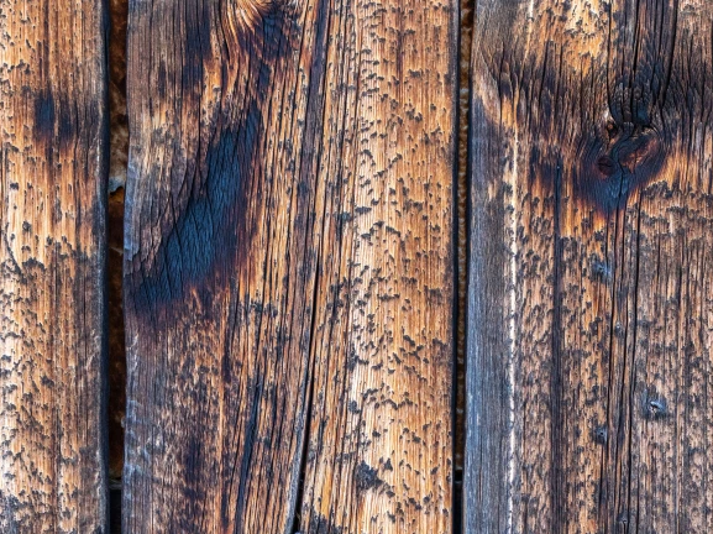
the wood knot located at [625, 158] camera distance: 60.2 cm
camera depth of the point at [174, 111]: 60.6 cm
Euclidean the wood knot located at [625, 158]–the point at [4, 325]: 37.7 cm
